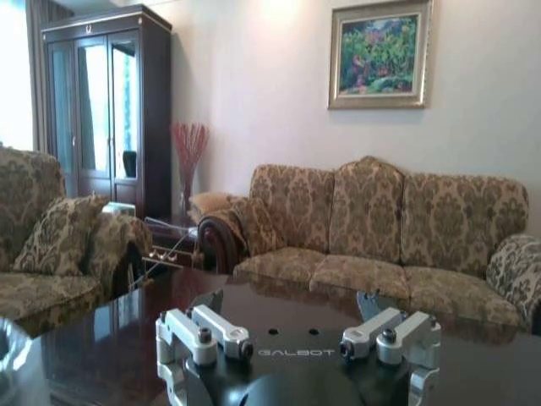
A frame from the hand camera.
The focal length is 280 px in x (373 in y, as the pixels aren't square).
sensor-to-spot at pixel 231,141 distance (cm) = 295
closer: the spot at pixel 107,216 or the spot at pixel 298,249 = spot at pixel 107,216
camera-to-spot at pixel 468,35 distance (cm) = 214
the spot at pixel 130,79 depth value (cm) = 288
